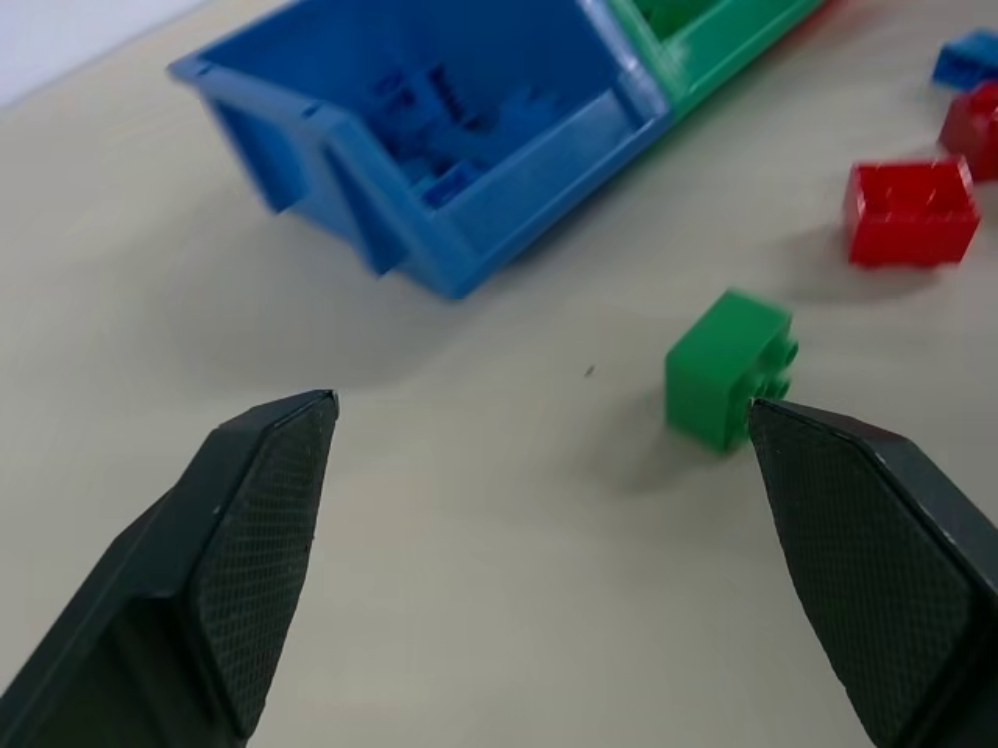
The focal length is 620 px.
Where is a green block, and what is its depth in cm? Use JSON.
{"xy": [730, 370], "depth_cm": 15.9}
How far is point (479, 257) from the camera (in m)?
0.21
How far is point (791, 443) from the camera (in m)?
0.09
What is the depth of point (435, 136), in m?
0.30
